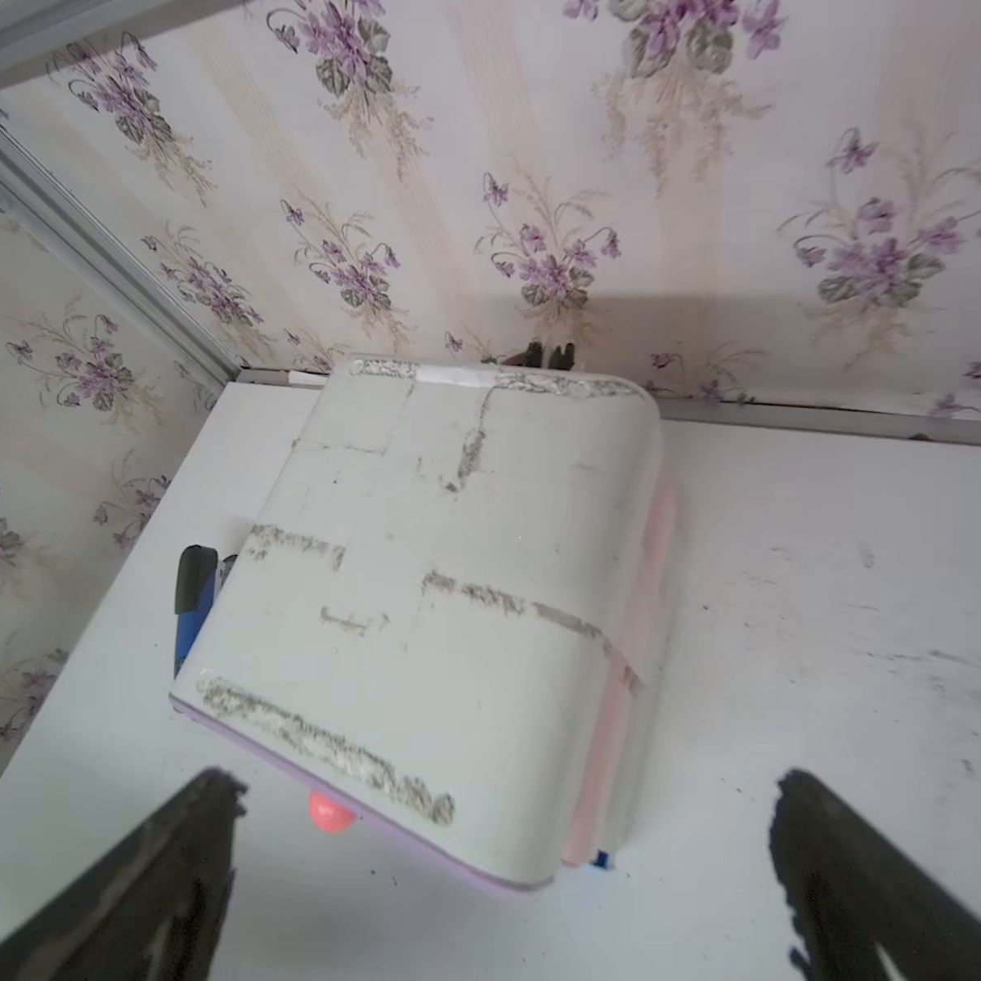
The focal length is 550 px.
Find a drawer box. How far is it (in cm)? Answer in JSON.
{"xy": [450, 594], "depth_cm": 23.2}
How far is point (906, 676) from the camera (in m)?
0.359
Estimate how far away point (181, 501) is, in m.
0.680
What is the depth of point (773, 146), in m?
0.341
